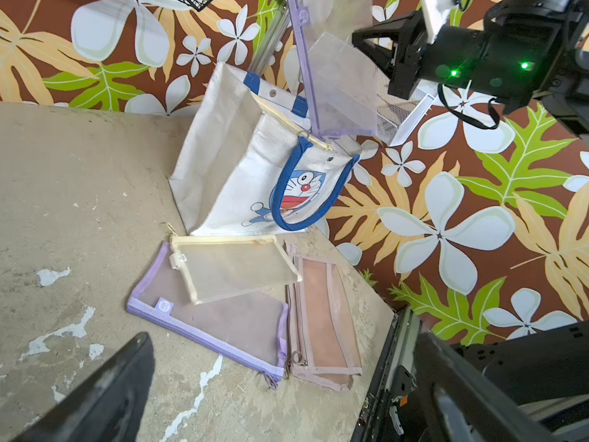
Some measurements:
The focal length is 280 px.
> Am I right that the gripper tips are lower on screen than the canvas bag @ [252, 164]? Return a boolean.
True
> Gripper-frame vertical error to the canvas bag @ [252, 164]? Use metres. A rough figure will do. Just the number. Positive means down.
0.06
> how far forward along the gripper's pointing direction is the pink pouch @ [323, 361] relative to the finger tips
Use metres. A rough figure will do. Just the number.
0.20
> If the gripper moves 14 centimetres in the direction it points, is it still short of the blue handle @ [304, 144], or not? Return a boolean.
True
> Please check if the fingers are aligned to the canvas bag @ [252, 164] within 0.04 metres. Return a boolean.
False
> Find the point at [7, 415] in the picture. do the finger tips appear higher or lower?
Higher
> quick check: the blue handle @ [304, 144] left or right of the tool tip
right
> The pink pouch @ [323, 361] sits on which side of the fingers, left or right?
right
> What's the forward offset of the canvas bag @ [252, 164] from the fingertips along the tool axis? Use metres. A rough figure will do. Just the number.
0.33
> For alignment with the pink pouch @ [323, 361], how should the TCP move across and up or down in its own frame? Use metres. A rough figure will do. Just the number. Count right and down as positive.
0.06, 0.30
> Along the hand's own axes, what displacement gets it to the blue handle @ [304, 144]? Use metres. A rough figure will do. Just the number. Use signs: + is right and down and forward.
0.03, 0.03, 0.32
